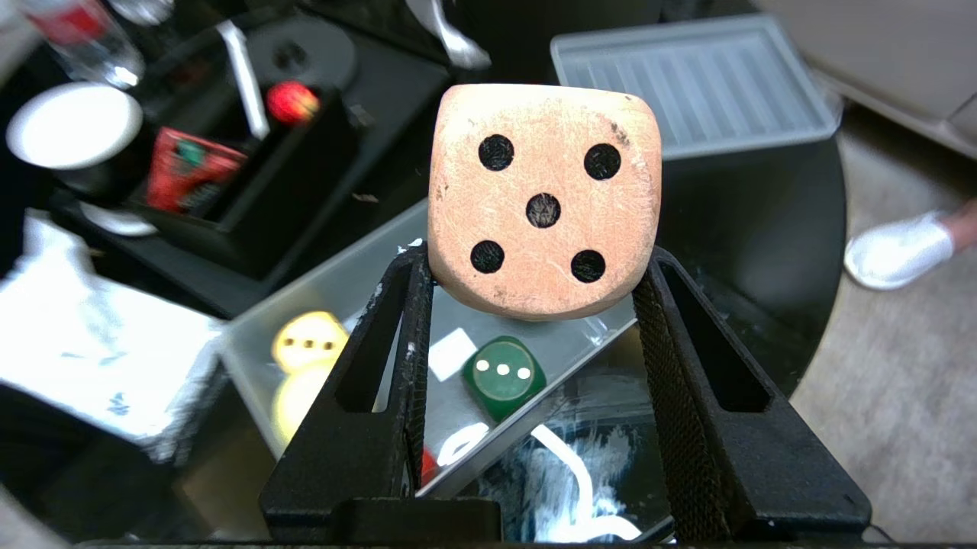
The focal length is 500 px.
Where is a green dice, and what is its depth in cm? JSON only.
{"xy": [503, 377], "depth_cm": 34.7}
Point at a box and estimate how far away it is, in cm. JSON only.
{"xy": [358, 282], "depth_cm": 39.6}
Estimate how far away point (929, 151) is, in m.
1.03
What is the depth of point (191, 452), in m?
0.39
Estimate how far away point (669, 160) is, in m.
0.50
